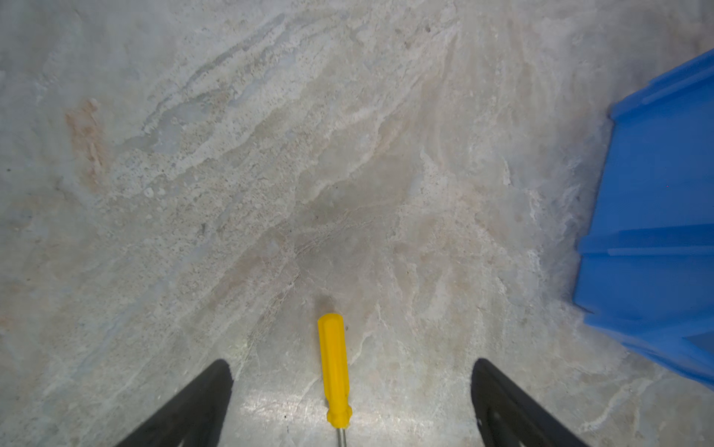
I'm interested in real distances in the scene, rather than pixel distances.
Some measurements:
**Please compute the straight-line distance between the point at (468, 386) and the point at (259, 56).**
approximately 29.2 centimeters

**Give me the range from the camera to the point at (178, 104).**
approximately 17.6 centimeters

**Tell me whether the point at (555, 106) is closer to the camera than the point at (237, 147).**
no

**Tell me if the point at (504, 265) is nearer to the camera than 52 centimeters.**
yes

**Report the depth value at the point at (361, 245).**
approximately 19.3 centimeters

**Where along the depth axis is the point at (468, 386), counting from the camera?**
approximately 20.0 centimeters

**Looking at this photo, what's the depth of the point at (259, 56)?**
approximately 19.1 centimeters

